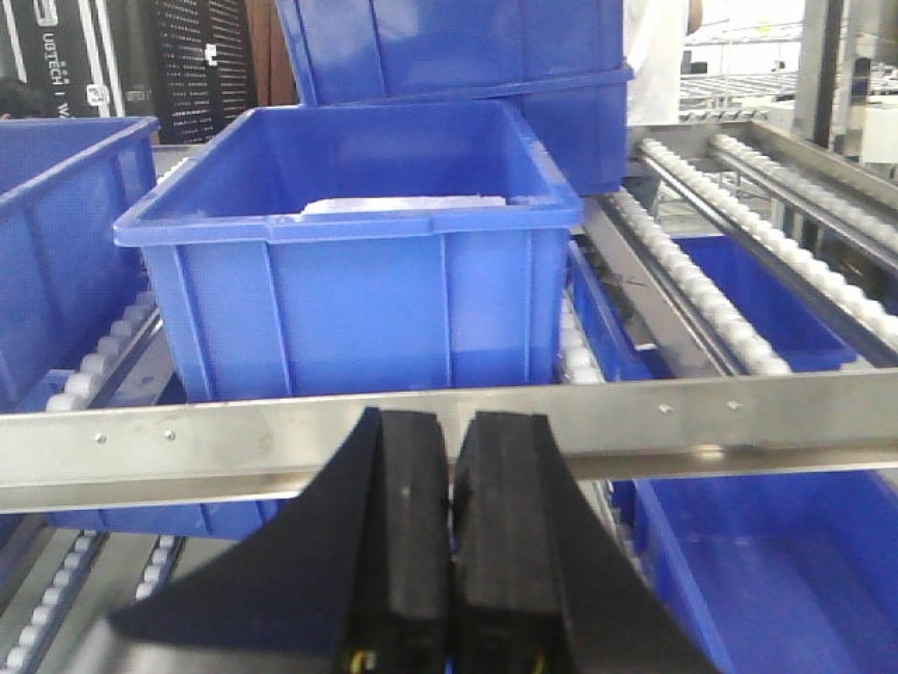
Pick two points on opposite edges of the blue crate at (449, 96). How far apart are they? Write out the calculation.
Physical span ~ 43.7 cm
Edge pixels: (302, 96), (625, 96)
Span in pixels = 625 - 302 = 323 px
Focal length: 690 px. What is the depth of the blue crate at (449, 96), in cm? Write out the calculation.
Depth = focal length * physical span / span in pixels = 690 * 43.7 / 323 = 93.4 cm
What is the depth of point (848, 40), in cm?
124.1
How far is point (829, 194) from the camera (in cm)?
109.5
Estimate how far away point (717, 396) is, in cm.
56.4
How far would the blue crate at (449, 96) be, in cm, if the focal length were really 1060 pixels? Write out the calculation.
Depth = focal length * physical span / span in pixels = 1060 * 43.7 / 323 = 143.4 cm
